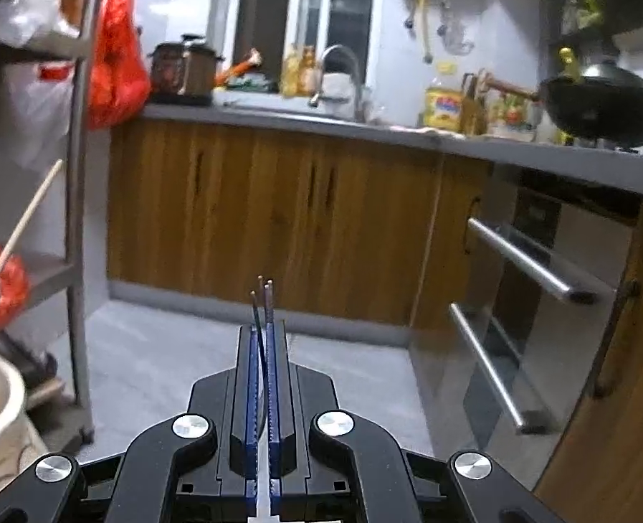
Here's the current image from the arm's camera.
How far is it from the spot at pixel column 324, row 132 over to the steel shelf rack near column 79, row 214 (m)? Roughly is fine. 0.91 meters
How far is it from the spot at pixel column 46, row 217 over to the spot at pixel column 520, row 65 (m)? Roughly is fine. 1.90 meters
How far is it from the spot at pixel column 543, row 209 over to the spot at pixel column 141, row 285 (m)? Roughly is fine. 1.45 meters
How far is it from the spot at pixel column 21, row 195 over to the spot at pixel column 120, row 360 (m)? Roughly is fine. 0.60 meters
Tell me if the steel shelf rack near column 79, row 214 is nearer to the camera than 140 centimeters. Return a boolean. true
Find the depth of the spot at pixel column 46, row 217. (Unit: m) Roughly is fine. 1.14 meters
